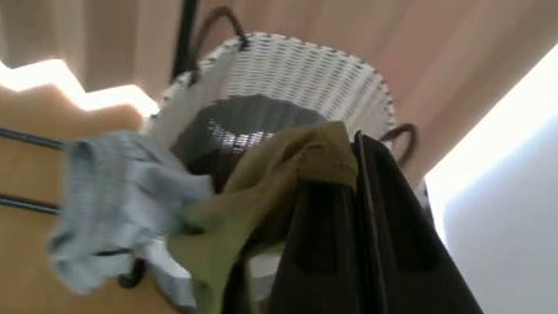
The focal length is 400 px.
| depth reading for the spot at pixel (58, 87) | 95.4cm |
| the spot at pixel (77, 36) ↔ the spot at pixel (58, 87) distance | 12.0cm |
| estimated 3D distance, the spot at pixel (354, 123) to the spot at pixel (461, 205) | 41.5cm |
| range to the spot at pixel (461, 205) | 97.7cm |
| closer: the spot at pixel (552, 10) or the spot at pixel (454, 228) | The spot at pixel (552, 10) |
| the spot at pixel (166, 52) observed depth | 97.9cm |
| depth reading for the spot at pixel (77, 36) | 94.3cm |
